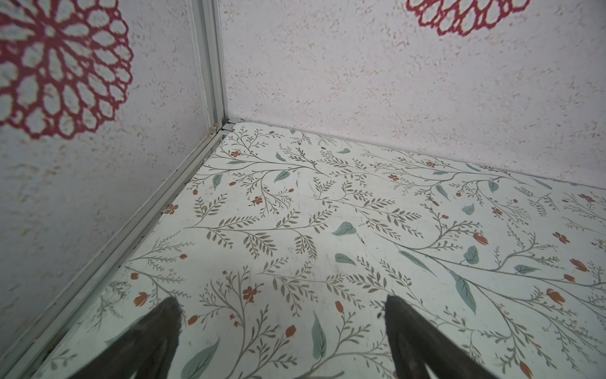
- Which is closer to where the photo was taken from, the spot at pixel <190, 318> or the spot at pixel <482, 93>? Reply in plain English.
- The spot at pixel <190, 318> and the spot at pixel <482, 93> differ in depth, and the closer of them is the spot at pixel <190, 318>.
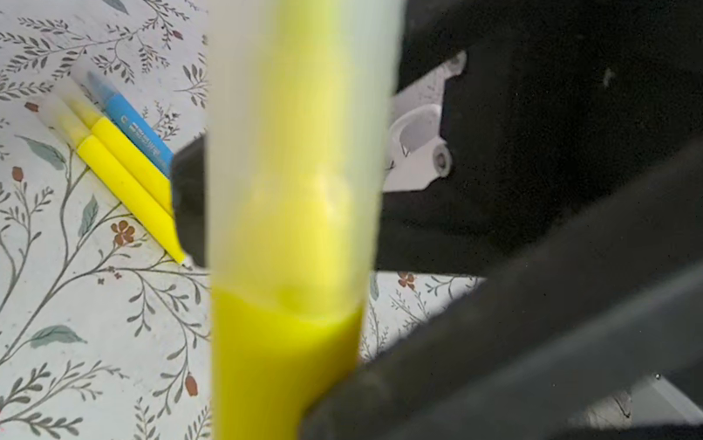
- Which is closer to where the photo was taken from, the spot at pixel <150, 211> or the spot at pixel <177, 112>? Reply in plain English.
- The spot at pixel <150, 211> and the spot at pixel <177, 112> differ in depth, and the closer of them is the spot at pixel <150, 211>.
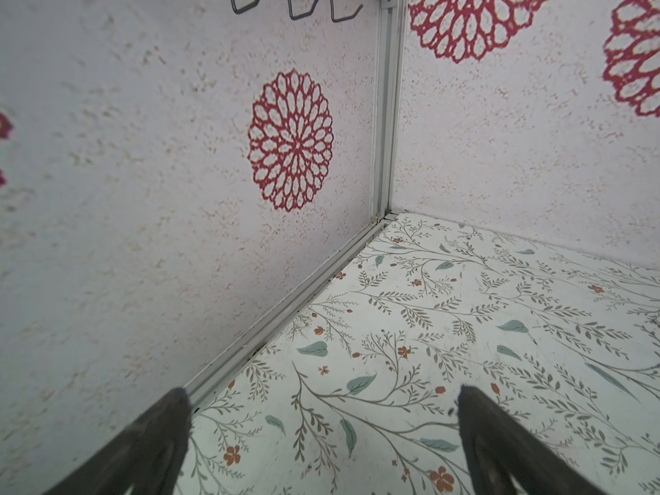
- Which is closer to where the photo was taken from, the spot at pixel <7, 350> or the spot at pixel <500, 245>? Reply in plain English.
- The spot at pixel <7, 350> and the spot at pixel <500, 245> differ in depth, and the closer of them is the spot at pixel <7, 350>.
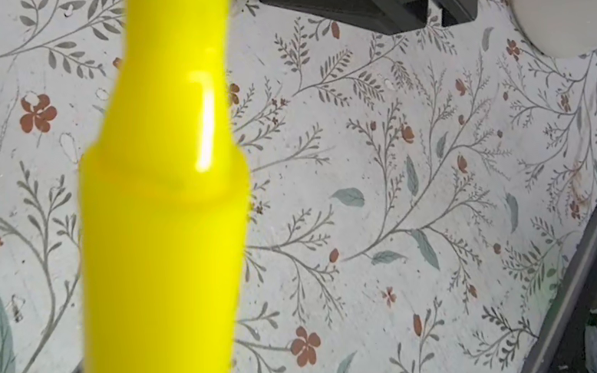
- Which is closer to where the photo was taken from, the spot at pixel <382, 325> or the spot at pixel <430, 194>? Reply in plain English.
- The spot at pixel <382, 325> and the spot at pixel <430, 194> differ in depth, and the closer of them is the spot at pixel <382, 325>.
